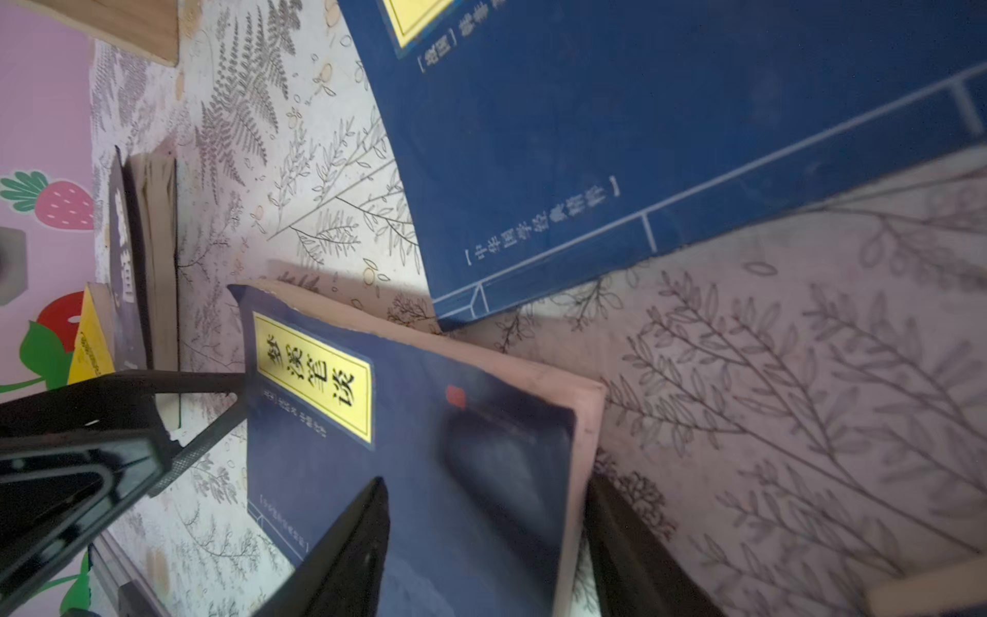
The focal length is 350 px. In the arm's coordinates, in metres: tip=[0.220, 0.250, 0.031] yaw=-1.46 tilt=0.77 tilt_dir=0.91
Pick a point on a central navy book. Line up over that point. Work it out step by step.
Central navy book: pixel (427, 454)
Going straight down, the gripper lands at: (492, 493)
Offset right in the image ≈ -0.025 m
Offset up in the image ≈ 0.005 m
Image right, in the arm's axes = (cos(yaw), sin(yaw)) = (cos(-1.46), sin(-1.46)) = (0.111, -0.994)
Image up, in the arm's axes = (-sin(yaw), cos(yaw)) = (0.994, 0.111)
Move = offset right * image right + offset up * image up = -0.025 * (0.111, -0.994) + 0.005 * (0.994, 0.111) = (0.002, 0.025) m
Goal = tip + move = (0.220, 0.250) + (0.002, 0.025) = (0.222, 0.275) m
Distance to move = sqrt(0.002^2 + 0.025^2) = 0.025 m
Lined up to begin with (within 0.02 m)? 0.025 >= 0.02, so no
